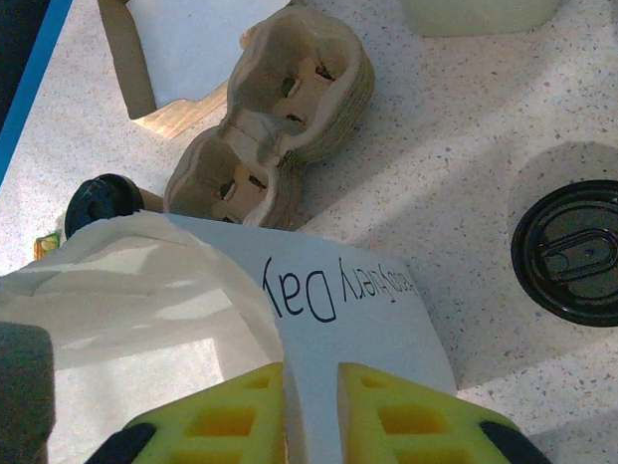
How far into the scene is the black lid seen at x=575, y=251, counting from the camera (cm)?
25.4 cm
How far back from the lens is point x=368, y=61 (cm)?
29.5 cm
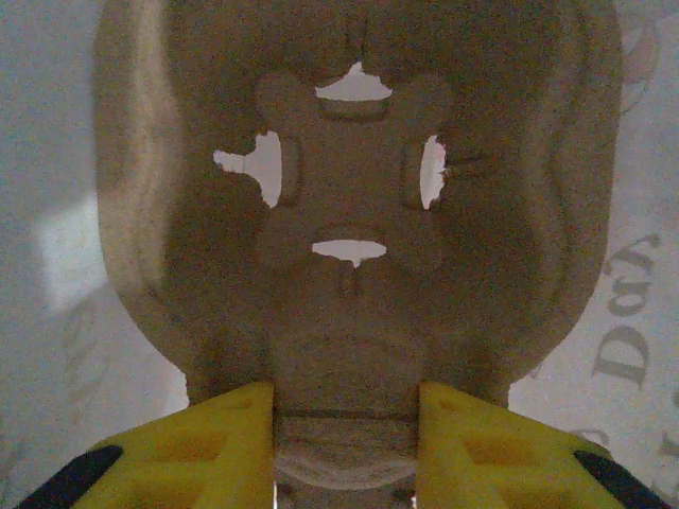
How far into the scene is point x=279, y=346, counting from the camera (cm)?
8.5 cm
How far back from the lens is the brown pulp cup carrier seen at x=349, y=212 (cm)?
11.2 cm
